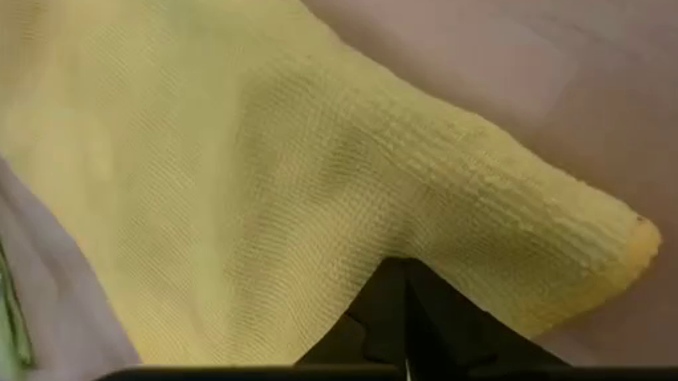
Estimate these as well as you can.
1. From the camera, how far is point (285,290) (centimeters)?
Roughly 11.1 centimeters
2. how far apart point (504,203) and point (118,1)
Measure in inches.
Roughly 5.0 inches
